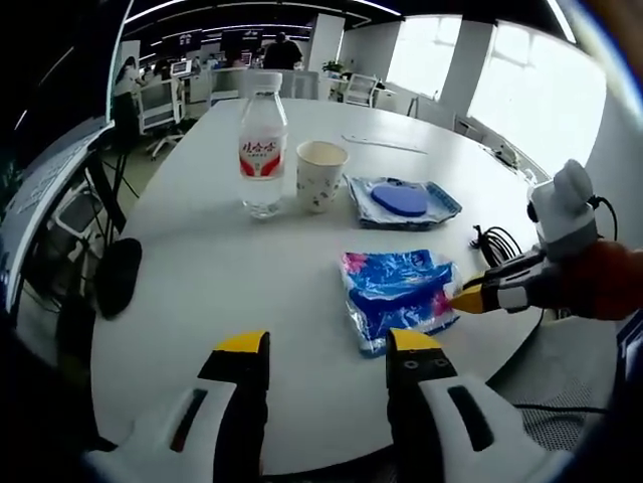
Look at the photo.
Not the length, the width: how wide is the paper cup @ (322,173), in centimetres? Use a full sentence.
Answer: A grasp on the paper cup @ (322,173) requires a jaw opening of about 5.4 centimetres.
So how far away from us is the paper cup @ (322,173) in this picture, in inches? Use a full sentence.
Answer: The estimated depth of the paper cup @ (322,173) from the camera is 9.3 inches.
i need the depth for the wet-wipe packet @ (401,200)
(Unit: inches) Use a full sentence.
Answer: Relative to the camera, the wet-wipe packet @ (401,200) sits at a depth of 13.1 inches.
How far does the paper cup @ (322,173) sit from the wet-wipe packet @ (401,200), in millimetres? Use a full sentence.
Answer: The vector from the wet-wipe packet @ (401,200) to the paper cup @ (322,173) has a length of 161 millimetres.
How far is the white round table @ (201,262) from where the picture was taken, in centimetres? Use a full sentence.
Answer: The white round table @ (201,262) sits 20.3 centimetres from the camera.
